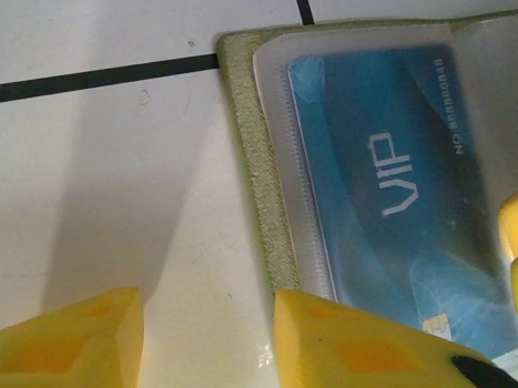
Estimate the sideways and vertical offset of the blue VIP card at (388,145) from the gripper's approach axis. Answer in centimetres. You'd move 4.7 centimetres right and 2.3 centimetres up.
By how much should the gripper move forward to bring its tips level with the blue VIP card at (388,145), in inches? Estimated 1.3 inches.
